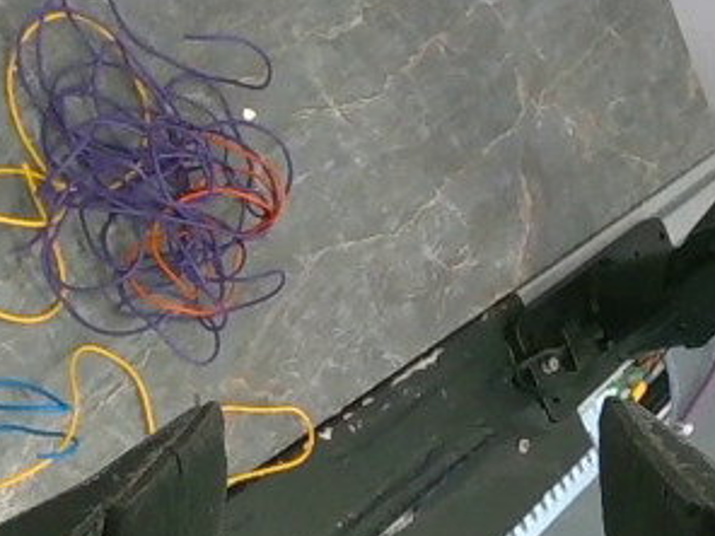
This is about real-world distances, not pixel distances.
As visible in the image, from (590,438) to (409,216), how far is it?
7.47 inches

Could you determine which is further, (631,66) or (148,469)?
(631,66)

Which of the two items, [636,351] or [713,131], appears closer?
[636,351]

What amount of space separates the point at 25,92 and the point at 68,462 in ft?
0.49

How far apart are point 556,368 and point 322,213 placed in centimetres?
18.1

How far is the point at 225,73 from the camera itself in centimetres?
46.4

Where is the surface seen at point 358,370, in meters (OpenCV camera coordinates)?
(0.001, 0.052, 0.481)

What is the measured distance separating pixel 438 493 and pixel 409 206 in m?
0.16

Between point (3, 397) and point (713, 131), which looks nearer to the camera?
point (3, 397)

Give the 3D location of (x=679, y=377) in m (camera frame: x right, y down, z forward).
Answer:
(0.235, 0.080, 0.672)

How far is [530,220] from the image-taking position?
59.6 centimetres

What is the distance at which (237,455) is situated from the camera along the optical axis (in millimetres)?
426

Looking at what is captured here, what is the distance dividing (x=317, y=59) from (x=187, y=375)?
18.7cm

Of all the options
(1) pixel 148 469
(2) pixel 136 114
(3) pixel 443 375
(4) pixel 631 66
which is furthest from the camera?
(4) pixel 631 66

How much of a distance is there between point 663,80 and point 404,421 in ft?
1.32

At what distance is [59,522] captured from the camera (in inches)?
3.77

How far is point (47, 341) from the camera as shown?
0.38 m

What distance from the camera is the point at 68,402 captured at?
1.251 ft

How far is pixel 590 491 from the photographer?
578mm

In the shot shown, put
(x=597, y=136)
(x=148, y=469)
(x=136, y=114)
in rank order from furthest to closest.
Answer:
(x=597, y=136) > (x=136, y=114) > (x=148, y=469)

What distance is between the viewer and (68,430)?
37.9cm

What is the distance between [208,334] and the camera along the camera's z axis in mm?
429

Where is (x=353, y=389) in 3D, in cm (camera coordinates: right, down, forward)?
(-0.1, 6.2, 47.7)
